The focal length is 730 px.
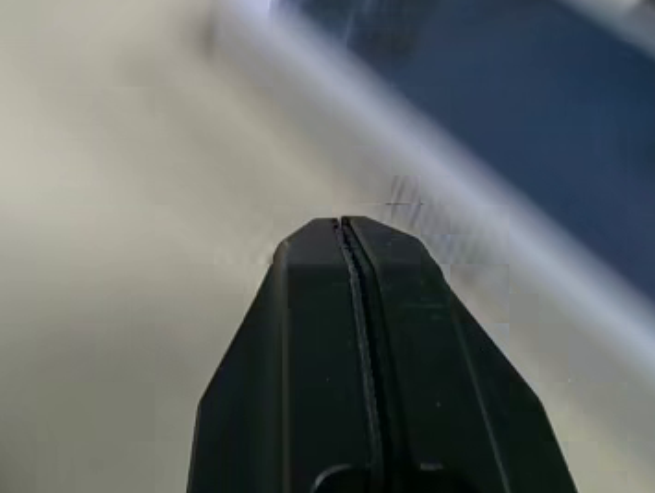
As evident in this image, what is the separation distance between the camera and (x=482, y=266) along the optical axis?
0.154 meters

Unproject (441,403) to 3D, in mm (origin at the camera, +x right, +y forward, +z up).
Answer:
(9, 63, -13)

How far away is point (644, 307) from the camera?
0.485 feet

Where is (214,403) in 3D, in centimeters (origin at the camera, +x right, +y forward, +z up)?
(-1.0, 6.6, -1.4)

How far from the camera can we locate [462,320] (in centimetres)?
7.2

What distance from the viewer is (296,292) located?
72 millimetres

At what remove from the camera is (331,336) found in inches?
2.64

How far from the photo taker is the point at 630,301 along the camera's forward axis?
5.77 inches

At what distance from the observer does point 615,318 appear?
0.466ft

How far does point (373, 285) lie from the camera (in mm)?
74

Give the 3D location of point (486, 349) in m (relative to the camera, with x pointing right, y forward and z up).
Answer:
(0.015, 0.071, -0.010)

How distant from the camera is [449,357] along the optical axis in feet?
0.222
